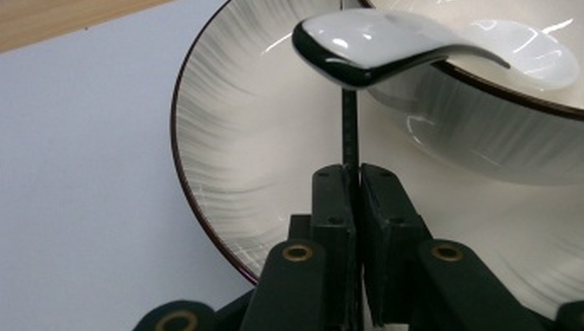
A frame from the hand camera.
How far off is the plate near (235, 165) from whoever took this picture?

138 mm

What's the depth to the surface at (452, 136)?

88 mm

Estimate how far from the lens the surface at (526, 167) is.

85 mm

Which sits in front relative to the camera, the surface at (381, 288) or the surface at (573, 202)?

the surface at (381, 288)

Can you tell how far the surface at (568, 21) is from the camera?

126 mm

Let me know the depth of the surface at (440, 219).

124 mm

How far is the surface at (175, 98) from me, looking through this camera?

134 mm

